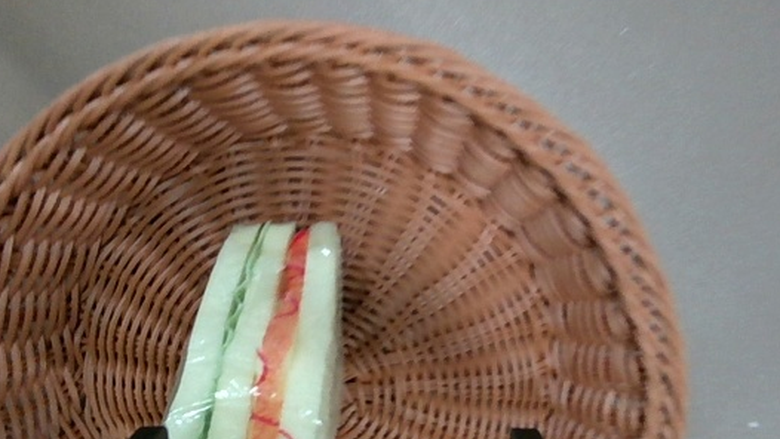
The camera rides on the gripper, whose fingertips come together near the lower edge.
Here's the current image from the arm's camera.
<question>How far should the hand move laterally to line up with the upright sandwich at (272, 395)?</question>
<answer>It comes to 2.5 cm left.</answer>
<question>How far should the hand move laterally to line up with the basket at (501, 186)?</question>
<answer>It comes to 5.8 cm right.</answer>
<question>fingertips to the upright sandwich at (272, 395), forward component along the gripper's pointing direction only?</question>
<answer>2.5 cm in the pointing direction.</answer>
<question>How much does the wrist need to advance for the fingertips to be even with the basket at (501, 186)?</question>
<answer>Something like 7.7 cm.</answer>
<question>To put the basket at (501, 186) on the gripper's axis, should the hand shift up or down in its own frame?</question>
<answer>Move up.</answer>
